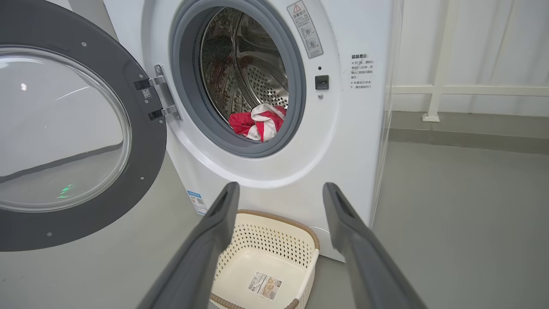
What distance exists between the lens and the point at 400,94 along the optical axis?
112.9 cm

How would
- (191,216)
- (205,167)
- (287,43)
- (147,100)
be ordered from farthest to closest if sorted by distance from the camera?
1. (191,216)
2. (205,167)
3. (147,100)
4. (287,43)

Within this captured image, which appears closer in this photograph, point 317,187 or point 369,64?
point 369,64

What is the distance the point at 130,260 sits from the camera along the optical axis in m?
0.69

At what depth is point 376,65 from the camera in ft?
0.91

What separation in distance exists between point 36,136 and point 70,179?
0.10 metres

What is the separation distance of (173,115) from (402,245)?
72.5 cm

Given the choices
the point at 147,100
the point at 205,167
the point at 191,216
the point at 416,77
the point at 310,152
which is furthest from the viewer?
the point at 416,77

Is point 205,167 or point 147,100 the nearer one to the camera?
point 147,100

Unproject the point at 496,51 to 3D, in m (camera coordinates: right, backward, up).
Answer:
(0.974, -0.854, 0.528)

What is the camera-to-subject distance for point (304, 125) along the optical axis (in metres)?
0.40

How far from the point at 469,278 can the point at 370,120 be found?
48.8cm

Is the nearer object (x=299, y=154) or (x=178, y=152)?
(x=299, y=154)

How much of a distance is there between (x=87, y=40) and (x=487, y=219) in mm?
1096

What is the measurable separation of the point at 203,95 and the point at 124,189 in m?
0.31

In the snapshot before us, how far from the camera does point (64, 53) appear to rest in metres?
0.36

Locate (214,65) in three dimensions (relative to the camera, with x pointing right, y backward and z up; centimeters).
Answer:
(-19.7, -69.5, 35.3)

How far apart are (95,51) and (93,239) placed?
727 millimetres

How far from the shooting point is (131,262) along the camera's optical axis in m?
0.68

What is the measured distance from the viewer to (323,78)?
33.7cm

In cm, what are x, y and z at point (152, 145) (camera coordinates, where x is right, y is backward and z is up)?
(-30.0, -52.1, 6.7)

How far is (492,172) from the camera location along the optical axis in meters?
0.77

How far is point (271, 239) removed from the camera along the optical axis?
1.960 feet
